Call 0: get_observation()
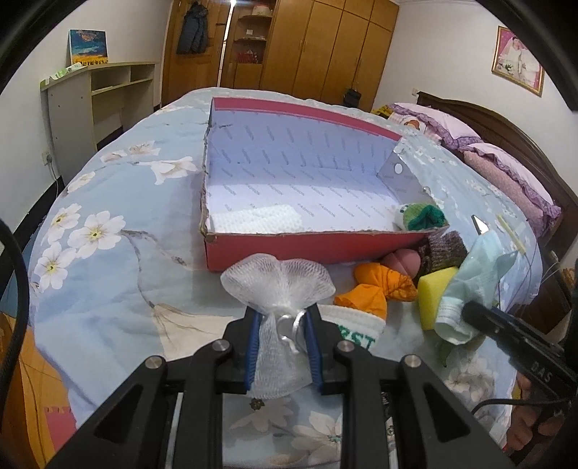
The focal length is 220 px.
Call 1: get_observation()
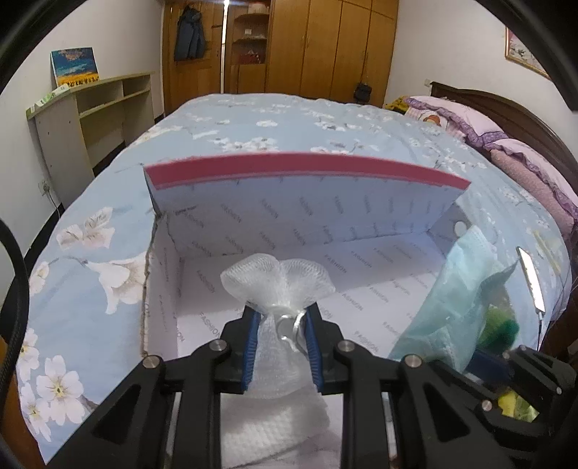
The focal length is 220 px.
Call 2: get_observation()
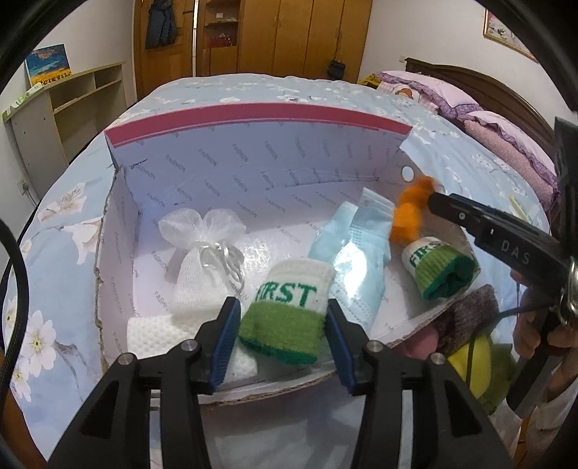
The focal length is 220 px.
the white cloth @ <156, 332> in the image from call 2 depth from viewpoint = 11.0 centimetres
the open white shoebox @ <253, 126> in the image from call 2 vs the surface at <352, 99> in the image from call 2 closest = the open white shoebox @ <253, 126> in the image from call 2
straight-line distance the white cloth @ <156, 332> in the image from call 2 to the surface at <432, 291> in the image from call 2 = 19.6 centimetres
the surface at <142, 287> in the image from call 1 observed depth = 14.5 centimetres
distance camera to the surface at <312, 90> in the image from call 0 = 236.6 centimetres
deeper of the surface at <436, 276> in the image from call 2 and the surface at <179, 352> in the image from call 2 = the surface at <436, 276> in the image from call 2
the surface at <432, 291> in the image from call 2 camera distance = 14.0 centimetres
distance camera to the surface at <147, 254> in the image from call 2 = 15.6 centimetres
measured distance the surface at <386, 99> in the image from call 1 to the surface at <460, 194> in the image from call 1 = 317.0 centimetres
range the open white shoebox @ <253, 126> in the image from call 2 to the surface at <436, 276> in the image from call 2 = 17.9 centimetres
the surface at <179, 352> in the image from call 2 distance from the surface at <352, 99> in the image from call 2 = 97.1 centimetres
